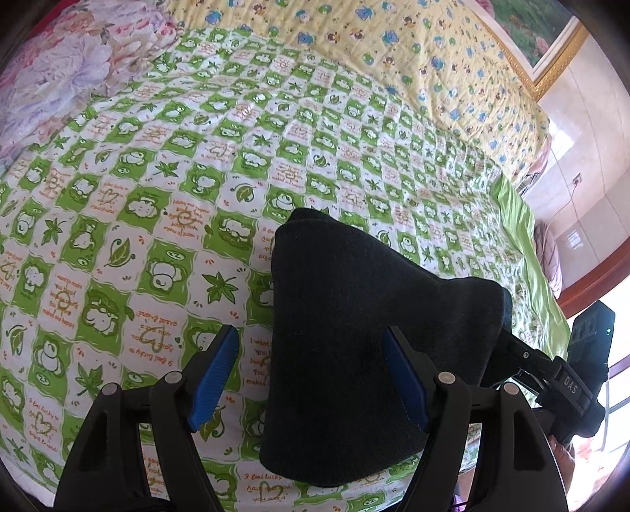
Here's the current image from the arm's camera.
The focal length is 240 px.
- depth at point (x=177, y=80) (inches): 9.9
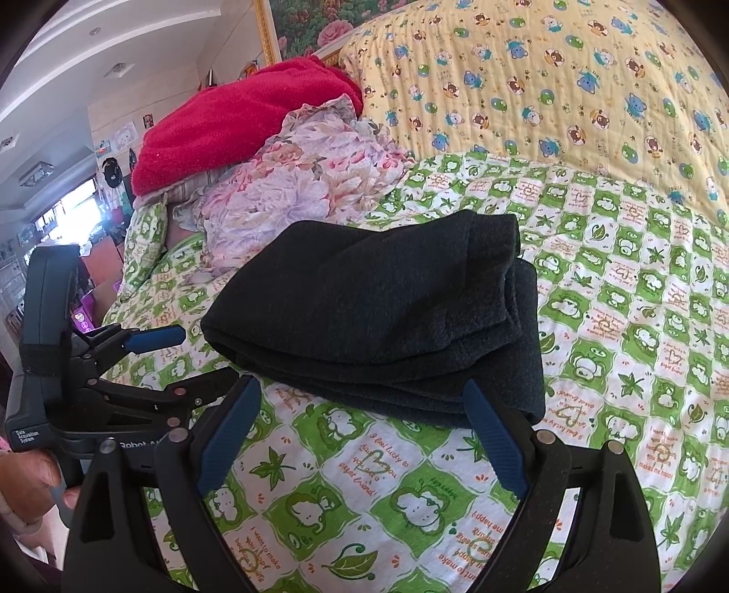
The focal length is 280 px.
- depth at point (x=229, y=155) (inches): 17.1
